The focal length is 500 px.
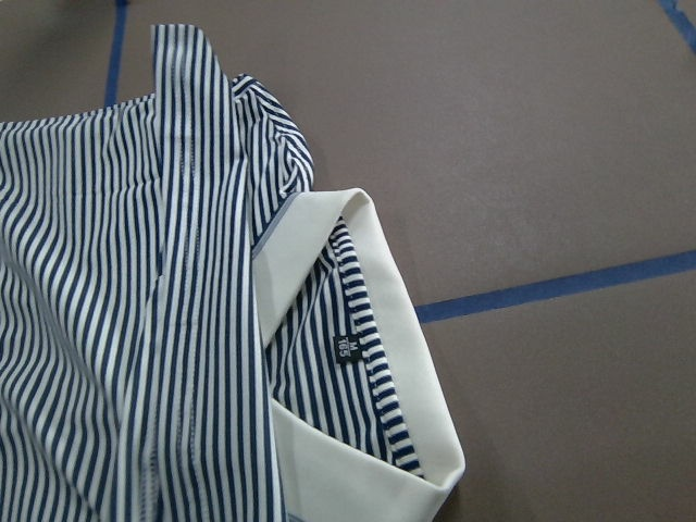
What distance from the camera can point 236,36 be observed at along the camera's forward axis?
15.55 inches

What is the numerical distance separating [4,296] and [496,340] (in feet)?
0.95

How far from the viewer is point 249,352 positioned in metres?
0.25

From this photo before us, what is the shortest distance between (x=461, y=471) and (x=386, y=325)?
0.07 meters

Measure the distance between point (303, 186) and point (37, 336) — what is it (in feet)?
0.58

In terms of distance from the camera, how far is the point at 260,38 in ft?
1.27

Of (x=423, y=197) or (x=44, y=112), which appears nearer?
(x=423, y=197)

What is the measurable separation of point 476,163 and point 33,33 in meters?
0.41

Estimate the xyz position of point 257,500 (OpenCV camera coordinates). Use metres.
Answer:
(-0.039, 0.103, 0.214)

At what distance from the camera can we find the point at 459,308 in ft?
0.85

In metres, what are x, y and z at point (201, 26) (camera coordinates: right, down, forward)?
(-0.120, -0.189, 0.408)

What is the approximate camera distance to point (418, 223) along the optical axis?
287 millimetres

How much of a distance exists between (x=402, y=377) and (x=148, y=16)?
1.246 feet

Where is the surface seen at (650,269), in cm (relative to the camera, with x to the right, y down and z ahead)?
(15.1, 0.5, 25.2)

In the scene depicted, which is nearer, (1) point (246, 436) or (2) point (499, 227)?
(1) point (246, 436)

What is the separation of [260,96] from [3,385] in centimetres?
23.1

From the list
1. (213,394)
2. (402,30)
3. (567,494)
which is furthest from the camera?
(402,30)

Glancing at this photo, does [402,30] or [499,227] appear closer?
[499,227]

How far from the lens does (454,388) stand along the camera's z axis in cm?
24.0

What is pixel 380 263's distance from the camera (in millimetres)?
264

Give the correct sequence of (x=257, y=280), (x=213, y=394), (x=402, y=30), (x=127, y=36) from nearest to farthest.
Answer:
(x=213, y=394) → (x=257, y=280) → (x=402, y=30) → (x=127, y=36)

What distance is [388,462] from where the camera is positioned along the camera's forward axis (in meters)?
0.22

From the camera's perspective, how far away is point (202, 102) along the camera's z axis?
12.71 inches
